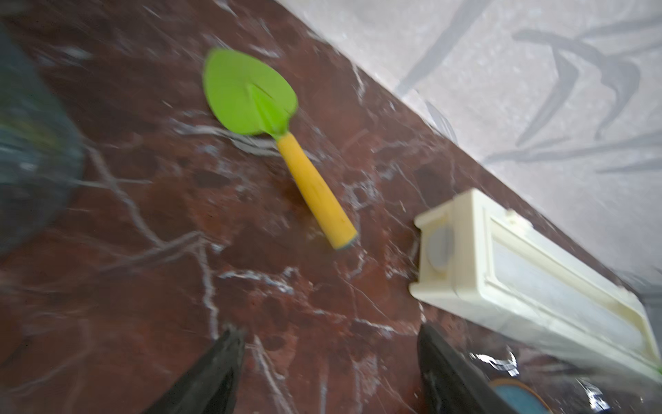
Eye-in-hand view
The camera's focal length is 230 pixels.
Input: The yellow handle @ (336,226) sideways from the fingers: how far? In inches, please. Format: JSON Count right as positive.
Output: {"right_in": 0.2}
Input: Ignoring left-right and up-down, how far ahead of the fingers along the tool axis is the yellow handle @ (336,226)? In inches, please. Format: JSON
Output: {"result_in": 4.1}
